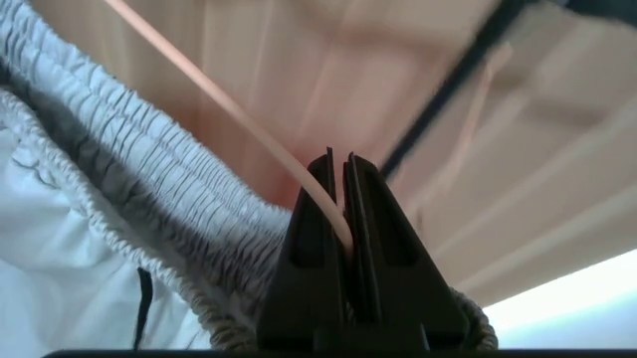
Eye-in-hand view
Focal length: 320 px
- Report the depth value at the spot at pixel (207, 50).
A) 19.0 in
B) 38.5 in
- A
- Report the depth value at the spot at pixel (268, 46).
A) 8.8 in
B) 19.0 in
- B
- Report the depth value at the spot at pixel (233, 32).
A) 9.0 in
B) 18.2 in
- B
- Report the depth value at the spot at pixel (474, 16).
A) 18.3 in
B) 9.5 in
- A
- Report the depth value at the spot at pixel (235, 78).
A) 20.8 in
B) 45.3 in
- A
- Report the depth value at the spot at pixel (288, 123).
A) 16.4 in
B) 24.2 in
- B
